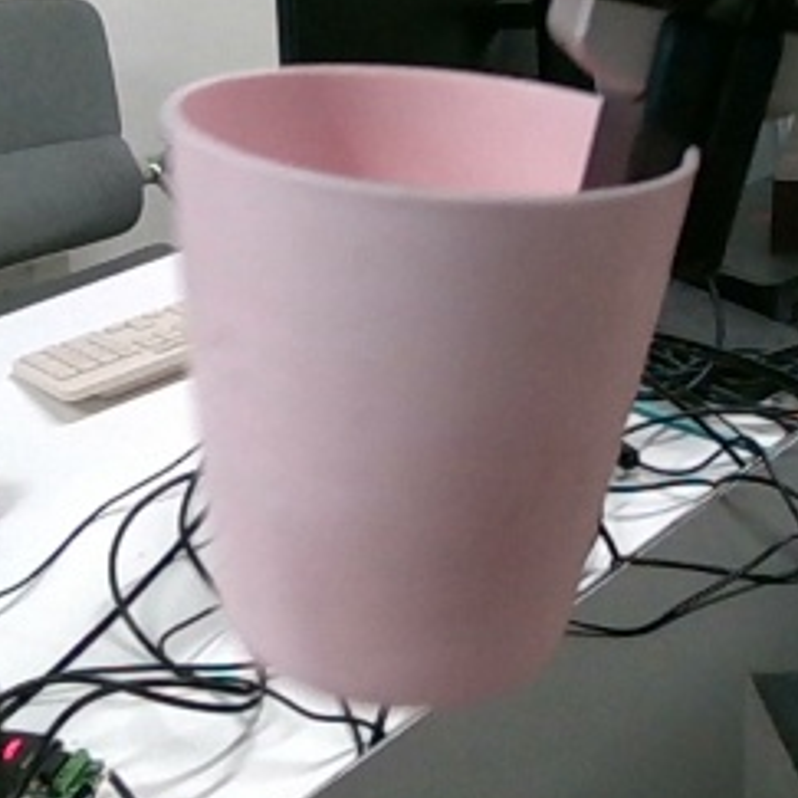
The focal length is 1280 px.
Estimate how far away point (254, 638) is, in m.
0.21
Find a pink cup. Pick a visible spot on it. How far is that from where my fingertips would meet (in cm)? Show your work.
Where the fingertips would meet: pixel (380, 757), depth: about 16.4 cm
Pink cup: pixel (418, 303), depth: about 17.6 cm
Ahead = object depth - fingertip depth = 17.6 - 16.4 = 1.2 cm
Right of the fingertips: about 0.5 cm
Down from the fingertips: about -5.8 cm
Distance = sqrt(ahead^2 + right^2 + down^2) = sqrt(1.2^2 + 0.5^2 + (-5.8)^2) = 5.9 cm
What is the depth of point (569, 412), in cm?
19.2
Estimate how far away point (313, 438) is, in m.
0.19
